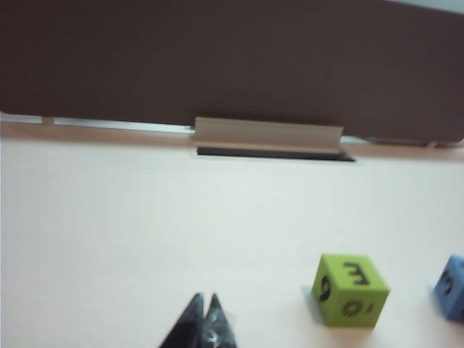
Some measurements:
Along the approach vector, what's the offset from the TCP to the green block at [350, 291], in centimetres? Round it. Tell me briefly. Roughly 15 centimetres ahead of the tips.
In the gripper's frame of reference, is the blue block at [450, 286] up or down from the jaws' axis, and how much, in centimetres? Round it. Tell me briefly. Move 20 centimetres down.
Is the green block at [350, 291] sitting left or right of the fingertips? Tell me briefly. From what I can see, right.
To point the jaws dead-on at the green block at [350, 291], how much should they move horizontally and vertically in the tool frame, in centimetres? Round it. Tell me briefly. You'd move 11 centimetres to the right and 17 centimetres down.
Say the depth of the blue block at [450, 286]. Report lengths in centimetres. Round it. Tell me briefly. That's 36 centimetres.
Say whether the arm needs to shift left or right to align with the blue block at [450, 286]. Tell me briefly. For the blue block at [450, 286], it's right.
